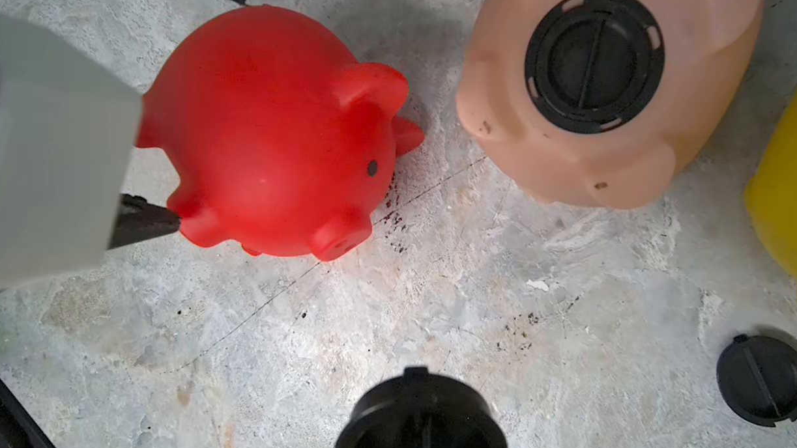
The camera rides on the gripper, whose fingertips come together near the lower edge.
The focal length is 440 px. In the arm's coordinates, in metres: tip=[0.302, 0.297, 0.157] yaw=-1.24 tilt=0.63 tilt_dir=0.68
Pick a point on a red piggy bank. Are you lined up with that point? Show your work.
Red piggy bank: at (279, 131)
Spot straight below the gripper: (483, 329)
Error right in the picture: about -0.069 m
Error up in the picture: about 0.083 m
Picture right, in the arm's axes = (cos(yaw), sin(yaw)) = (cos(-1.24), sin(-1.24)) = (0.325, -0.946)
Picture up, in the arm's axes = (-sin(yaw), cos(yaw)) = (0.946, 0.325)
Move = error right * picture right + error up * picture up = -0.069 * (0.325, -0.946) + 0.083 * (0.946, 0.325) = (0.056, 0.092) m
New position = tip + move = (0.302, 0.297) + (0.056, 0.092) = (0.358, 0.389) m
Length of the move = sqrt(0.056^2 + 0.092^2) = 0.108 m
Lined up (within 0.02 m)? 0.108 >= 0.02, so no
